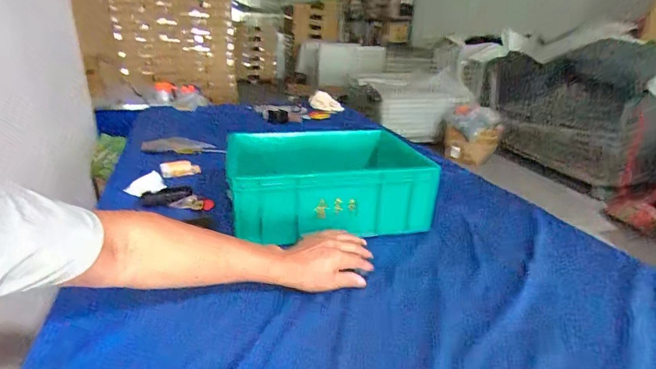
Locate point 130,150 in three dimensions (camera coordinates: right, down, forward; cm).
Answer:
(-79.2, -13.6, 151.1)

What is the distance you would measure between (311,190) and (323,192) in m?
0.023

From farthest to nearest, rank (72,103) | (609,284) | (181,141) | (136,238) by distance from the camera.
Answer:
(72,103) → (181,141) → (609,284) → (136,238)

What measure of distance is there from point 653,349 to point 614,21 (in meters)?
2.471

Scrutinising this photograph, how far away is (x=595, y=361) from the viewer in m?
0.500

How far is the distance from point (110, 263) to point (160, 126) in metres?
1.554

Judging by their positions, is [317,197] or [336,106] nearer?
[317,197]

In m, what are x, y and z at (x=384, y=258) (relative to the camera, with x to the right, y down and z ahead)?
(0.105, 0.137, 0.703)

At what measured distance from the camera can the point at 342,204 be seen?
720 millimetres

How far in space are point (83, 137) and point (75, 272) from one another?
1.510m

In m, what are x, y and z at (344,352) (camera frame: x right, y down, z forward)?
(0.024, 0.238, 0.536)

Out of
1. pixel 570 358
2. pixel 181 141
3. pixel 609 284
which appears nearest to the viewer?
pixel 570 358

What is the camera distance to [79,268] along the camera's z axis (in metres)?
0.335

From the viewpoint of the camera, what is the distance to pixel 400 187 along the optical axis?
73.6cm

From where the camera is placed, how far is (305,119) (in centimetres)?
177.6

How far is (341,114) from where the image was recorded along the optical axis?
6.037 feet

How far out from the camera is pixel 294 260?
22.12 inches

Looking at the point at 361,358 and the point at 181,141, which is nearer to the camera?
the point at 361,358

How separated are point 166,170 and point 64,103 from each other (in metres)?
0.868

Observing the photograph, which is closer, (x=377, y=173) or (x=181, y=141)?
(x=377, y=173)

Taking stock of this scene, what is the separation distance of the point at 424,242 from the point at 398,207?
8.9 cm

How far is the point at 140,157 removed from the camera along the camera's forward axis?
1.423 metres

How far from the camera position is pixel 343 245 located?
1.941 ft
